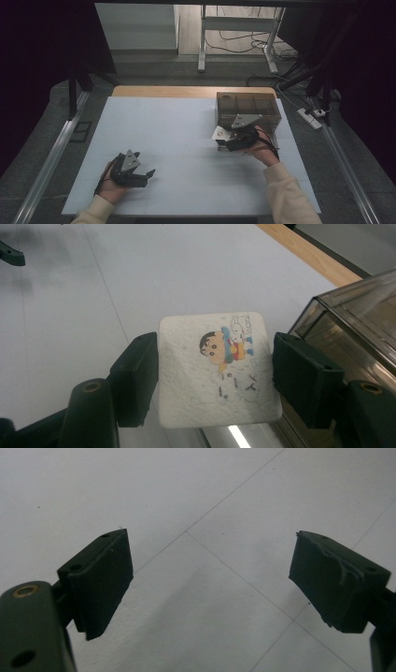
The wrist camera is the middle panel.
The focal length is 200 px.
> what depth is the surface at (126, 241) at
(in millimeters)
Its depth is about 322 millimeters.
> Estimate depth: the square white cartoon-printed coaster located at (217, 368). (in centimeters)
I'd estimate 8.8 centimeters.
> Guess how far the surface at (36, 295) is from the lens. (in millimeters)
Maybe 242 millimeters.
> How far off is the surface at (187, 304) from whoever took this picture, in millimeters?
Approximately 252 millimeters.
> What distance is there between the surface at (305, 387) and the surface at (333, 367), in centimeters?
About 1.2 centimeters, straight-line.
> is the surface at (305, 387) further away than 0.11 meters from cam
No
